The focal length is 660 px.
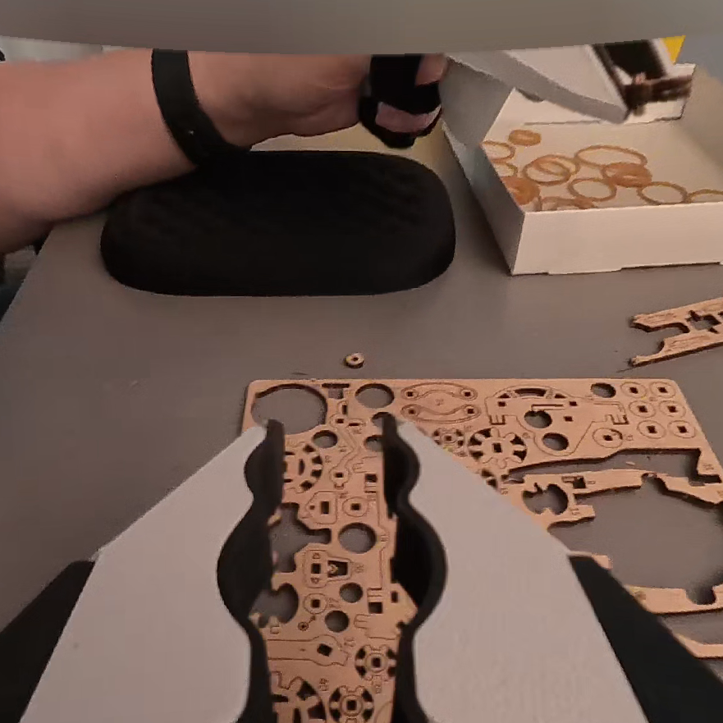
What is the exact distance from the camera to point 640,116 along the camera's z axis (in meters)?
0.51

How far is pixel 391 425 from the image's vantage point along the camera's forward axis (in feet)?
0.46

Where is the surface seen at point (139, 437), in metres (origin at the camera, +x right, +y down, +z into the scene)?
(-0.090, 0.033, 0.261)

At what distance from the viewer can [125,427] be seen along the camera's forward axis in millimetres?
265

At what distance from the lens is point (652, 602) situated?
0.657 feet

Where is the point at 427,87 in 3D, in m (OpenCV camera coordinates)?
(0.024, -0.098, 0.275)

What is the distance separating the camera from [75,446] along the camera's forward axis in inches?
10.06

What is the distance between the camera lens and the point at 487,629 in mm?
78

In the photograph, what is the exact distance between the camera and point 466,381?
0.937 ft

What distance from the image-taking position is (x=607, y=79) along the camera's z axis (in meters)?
0.23

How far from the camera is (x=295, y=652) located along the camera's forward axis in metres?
0.18
